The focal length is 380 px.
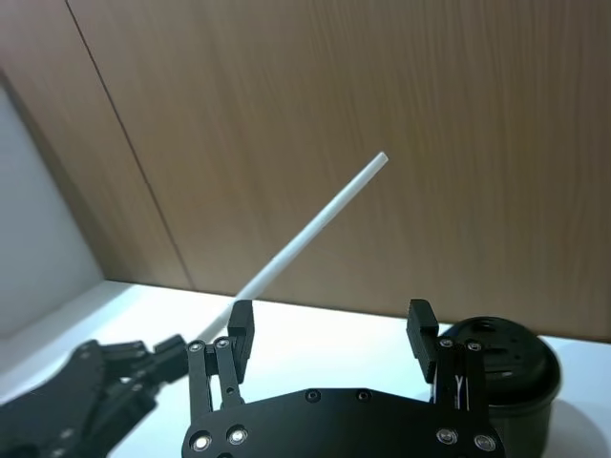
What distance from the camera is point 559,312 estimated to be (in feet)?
1.317

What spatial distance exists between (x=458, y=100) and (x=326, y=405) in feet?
1.075

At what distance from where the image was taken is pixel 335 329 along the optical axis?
21.03 inches

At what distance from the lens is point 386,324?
51.3 centimetres

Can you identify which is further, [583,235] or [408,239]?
[408,239]

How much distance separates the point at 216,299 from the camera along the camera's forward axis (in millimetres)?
711

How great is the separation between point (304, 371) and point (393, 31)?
39.6 cm

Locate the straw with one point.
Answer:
(305,230)

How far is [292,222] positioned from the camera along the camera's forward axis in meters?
0.541

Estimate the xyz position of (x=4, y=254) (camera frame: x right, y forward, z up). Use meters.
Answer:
(-0.642, 0.787, -0.053)

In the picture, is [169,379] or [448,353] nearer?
[448,353]

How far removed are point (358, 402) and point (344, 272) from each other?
0.415m

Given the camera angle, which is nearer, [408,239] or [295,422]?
[295,422]

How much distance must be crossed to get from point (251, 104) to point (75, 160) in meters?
0.492

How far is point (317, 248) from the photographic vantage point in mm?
539

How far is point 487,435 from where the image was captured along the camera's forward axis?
0.110m

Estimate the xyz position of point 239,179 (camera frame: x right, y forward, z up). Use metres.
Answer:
(-0.100, 0.554, 0.073)

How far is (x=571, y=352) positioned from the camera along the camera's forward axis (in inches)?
15.35
